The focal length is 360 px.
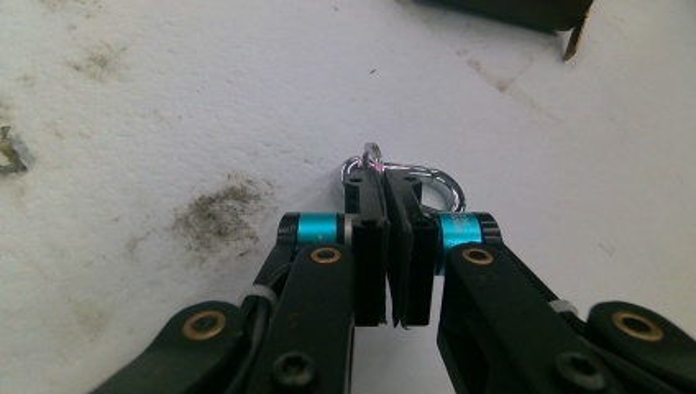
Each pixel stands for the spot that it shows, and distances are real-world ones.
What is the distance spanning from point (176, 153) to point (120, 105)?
0.088 feet

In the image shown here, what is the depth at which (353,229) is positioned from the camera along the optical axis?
83 millimetres

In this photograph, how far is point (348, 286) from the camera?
0.066 m

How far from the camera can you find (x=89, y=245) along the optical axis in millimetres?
102

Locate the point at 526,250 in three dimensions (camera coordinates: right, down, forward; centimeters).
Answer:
(7.0, 2.1, 13.9)

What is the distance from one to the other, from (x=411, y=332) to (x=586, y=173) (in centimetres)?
11.9

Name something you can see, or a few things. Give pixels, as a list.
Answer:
- silver clip (424, 173)

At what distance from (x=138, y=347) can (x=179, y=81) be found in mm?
93

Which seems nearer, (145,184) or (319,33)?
(145,184)

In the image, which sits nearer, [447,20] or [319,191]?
[319,191]

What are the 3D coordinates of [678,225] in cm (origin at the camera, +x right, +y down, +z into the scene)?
(15.6, 1.3, 16.6)

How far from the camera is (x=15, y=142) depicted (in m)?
0.109

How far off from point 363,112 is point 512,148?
0.233 feet

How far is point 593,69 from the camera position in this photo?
20.6cm

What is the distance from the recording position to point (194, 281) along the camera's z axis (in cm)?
10.5

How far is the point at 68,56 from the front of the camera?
0.415 ft

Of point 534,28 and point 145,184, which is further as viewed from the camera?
point 534,28

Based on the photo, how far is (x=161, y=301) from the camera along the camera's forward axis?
0.330 feet
